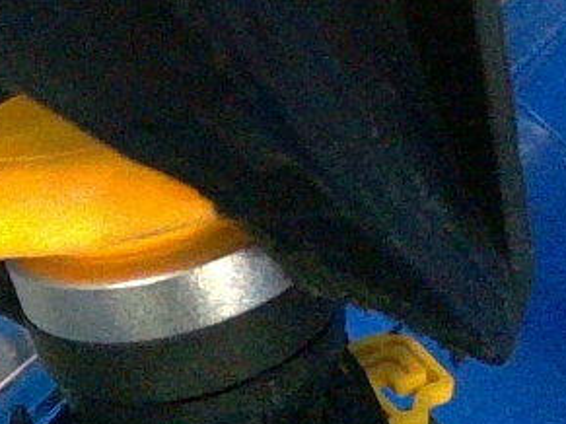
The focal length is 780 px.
Q1. How far does the camera sit from the point at (389, 360)?
A1. 102 millimetres.

Q2. How far is the point at (8, 148) from me, looking through this camera?
A2. 62 millimetres.

Q3. distance camera the point at (94, 158)
A3. 59 millimetres.

